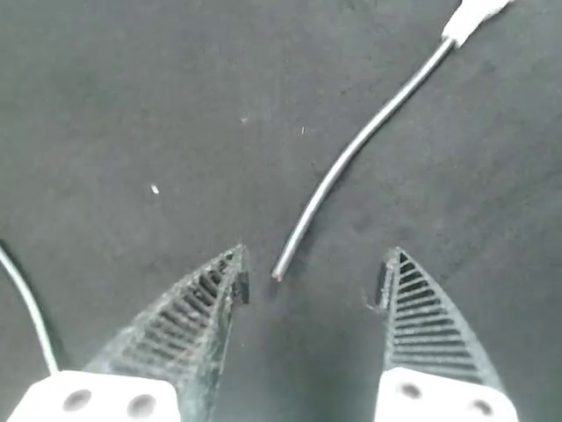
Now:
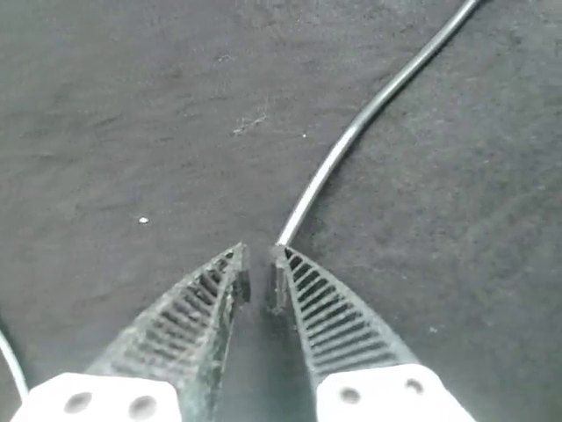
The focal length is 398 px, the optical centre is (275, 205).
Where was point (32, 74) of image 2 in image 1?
[54, 39]
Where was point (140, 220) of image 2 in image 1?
[152, 190]
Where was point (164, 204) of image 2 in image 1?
[175, 176]
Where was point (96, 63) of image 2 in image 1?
[117, 37]
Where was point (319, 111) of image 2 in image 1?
[318, 110]
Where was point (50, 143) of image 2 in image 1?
[70, 108]
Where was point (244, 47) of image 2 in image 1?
[257, 42]
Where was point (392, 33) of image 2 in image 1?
[388, 49]
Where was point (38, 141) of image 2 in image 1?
[58, 104]
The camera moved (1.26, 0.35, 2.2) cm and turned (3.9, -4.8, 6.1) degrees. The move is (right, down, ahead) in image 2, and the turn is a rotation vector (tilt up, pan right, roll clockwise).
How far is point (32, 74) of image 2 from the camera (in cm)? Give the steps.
In image 1: (54, 39)
Lens distortion: small
Without the rotation = (54, 39) rotated by (-3.9, 4.8, -6.1) degrees = (86, 97)
Disparity in x = 86 - 32 = 54 px
Pixels from centre = 86 - 275 = -189 px
Depth = (focal length * move right - pixels from centre * move ahead) / disparity = (398 * 1.26 - (-189) * 2.2) / 54 = (501.48 - (-415.8)) / 54 = 917.28 / 54 = 17.0 cm
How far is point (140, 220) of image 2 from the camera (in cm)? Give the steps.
In image 1: (152, 190)
Lens distortion: small
Without the rotation = (152, 190) rotated by (-3.9, 4.8, -6.1) degrees = (188, 228)
Disparity in x = 188 - 140 = 48 px
Pixels from centre = 188 - 275 = -87 px
Depth = (focal length * move right - pixels from centre * move ahead) / disparity = (398 * 1.26 - (-87) * 2.2) / 48 = (501.48 - (-191.4)) / 48 = 692.88 / 48 = 14.4 cm
